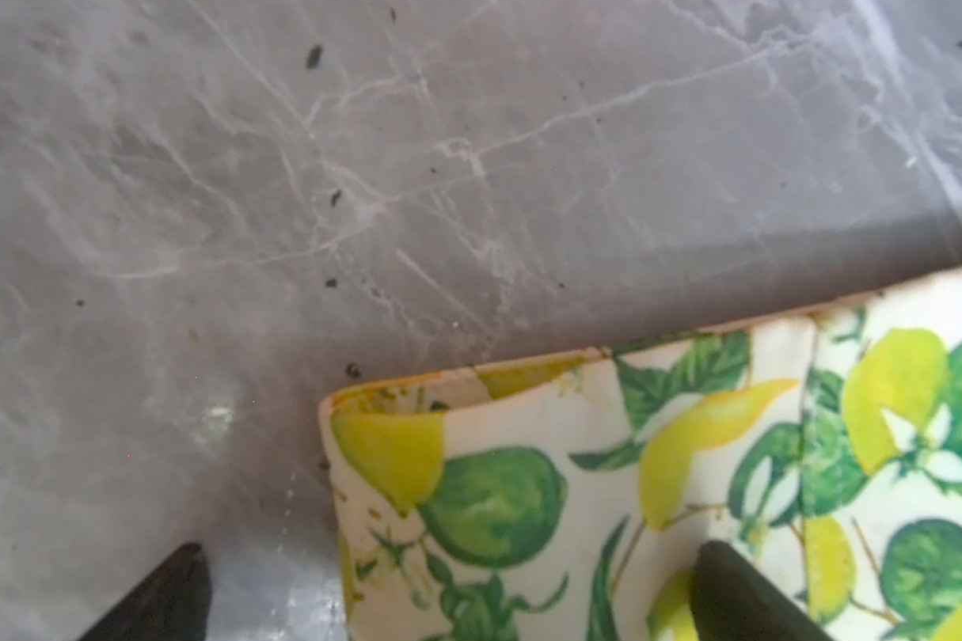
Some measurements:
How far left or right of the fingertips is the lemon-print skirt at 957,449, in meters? Maybe 0.090 meters to the right.
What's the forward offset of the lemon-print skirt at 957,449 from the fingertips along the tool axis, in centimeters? Approximately 1.0 centimeters.
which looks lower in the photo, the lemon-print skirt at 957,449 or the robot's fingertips The robot's fingertips are lower in the photo.
